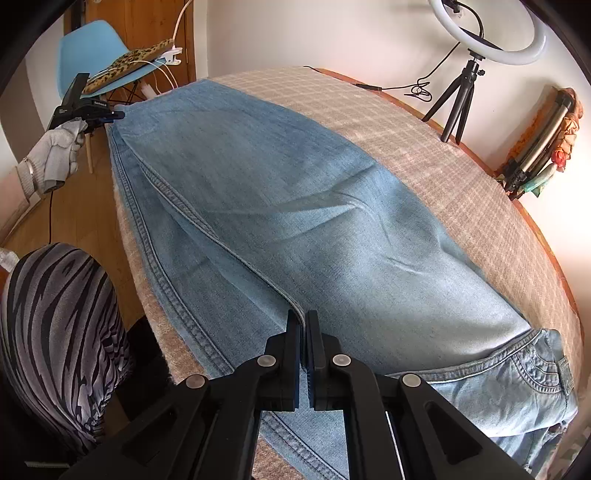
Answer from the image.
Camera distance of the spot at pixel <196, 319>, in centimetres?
14.0cm
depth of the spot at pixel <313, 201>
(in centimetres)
19.0cm
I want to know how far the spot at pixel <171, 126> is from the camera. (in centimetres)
26.1cm
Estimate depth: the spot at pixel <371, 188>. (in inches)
8.2in
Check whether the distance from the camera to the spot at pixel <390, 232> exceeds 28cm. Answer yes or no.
no
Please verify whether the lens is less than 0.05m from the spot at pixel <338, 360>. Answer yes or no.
no
